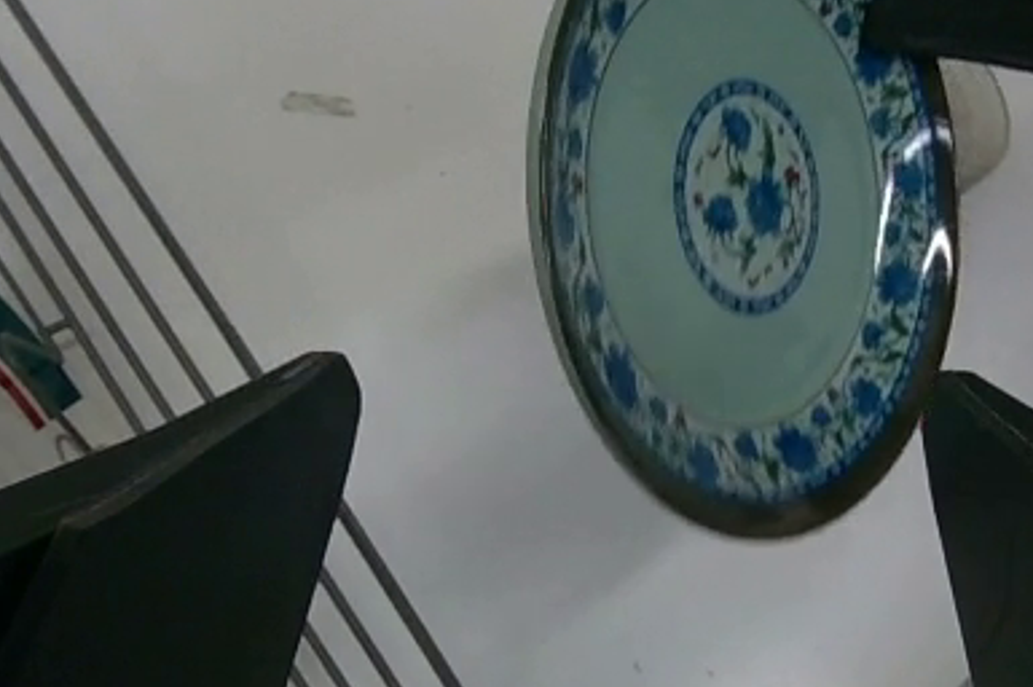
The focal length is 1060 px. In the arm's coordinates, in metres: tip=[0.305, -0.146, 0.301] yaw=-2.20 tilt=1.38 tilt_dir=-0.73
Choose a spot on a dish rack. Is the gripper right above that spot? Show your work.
Dish rack: at (36, 189)
Going straight down, the gripper lands at: (306, 635)
Gap right in the image: about -0.125 m
Gap up in the image: about 0.151 m
Image right, in the arm's axes = (cos(yaw), sin(yaw)) = (cos(-2.20), sin(-2.20)) = (-0.589, -0.808)
Image up, in the arm's axes = (-sin(yaw), cos(yaw)) = (0.808, -0.589)
Move = gap right * image right + gap up * image up = -0.125 * (-0.589, -0.808) + 0.151 * (0.808, -0.589) = (0.196, 0.012) m
New position = tip + move = (0.305, -0.146) + (0.196, 0.012) = (0.501, -0.134) m
Length of the move = sqrt(0.196^2 + 0.012^2) = 0.196 m
Lined up (within 0.02 m)? 0.196 >= 0.02, so no
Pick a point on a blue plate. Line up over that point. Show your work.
Blue plate: at (744, 191)
Going straight down, the gripper lands at: (306, 635)
Gap right in the image: about 0.049 m
Gap up in the image: about 0.073 m
Image right, in the arm's axes = (cos(yaw), sin(yaw)) = (cos(-2.20), sin(-2.20)) = (-0.589, -0.808)
Image up, in the arm's axes = (-sin(yaw), cos(yaw)) = (0.808, -0.589)
Move = gap right * image right + gap up * image up = 0.049 * (-0.589, -0.808) + 0.073 * (0.808, -0.589) = (0.030, -0.083) m
New position = tip + move = (0.305, -0.146) + (0.030, -0.083) = (0.335, -0.229) m
Length of the move = sqrt(0.030^2 + (-0.083)^2) = 0.088 m
Lined up before the move (within 0.02 m)? 0.088 >= 0.02, so no
